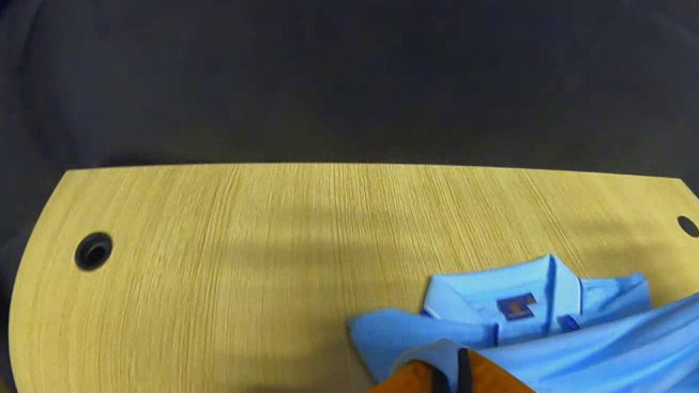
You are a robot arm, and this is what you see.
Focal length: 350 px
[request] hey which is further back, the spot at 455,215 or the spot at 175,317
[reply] That would be the spot at 455,215.
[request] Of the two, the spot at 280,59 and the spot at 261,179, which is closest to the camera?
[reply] Should be the spot at 280,59.
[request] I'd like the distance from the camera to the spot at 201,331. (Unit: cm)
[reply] The depth is 25 centimetres.
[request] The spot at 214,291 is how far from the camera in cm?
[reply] 29 centimetres, roughly.
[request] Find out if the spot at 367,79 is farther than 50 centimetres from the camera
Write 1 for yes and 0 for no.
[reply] 0
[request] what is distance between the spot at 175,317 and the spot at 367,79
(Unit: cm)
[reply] approx 29 centimetres
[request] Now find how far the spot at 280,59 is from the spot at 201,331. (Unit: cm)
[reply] About 26 centimetres.
